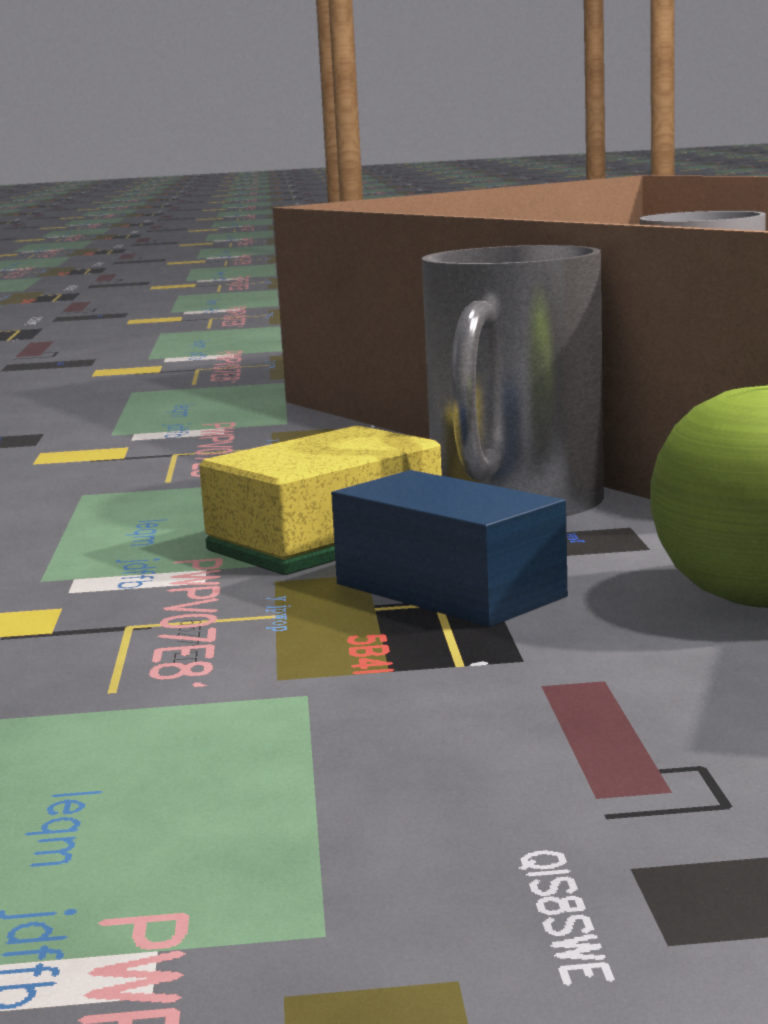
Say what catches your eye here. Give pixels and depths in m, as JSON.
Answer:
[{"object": "mug", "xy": [517, 368], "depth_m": 0.624}, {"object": "sponge", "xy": [293, 490], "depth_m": 0.577}]

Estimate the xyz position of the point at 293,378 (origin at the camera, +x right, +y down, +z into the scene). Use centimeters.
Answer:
(-5.6, -8.3, 92.2)

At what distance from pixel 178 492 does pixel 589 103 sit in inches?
62.51

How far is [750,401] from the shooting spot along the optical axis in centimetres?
49.8

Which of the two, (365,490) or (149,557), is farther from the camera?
(149,557)

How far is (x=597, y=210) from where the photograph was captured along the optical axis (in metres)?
1.037

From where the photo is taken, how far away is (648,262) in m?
0.638

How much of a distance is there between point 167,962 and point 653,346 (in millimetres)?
402

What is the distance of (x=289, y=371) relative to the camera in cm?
92.5

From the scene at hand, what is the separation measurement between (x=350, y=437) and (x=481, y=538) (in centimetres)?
14.8

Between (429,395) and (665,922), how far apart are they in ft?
1.201

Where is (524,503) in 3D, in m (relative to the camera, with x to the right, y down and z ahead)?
(0.050, -0.003, 0.528)

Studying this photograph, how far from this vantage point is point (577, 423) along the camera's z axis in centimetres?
63.8

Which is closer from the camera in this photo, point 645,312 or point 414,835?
point 414,835

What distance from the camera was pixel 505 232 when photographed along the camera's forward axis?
28.26 inches

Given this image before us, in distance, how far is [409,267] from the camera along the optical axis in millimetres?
792

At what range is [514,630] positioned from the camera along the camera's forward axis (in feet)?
1.668

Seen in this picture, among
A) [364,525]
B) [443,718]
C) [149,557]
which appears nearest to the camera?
[443,718]
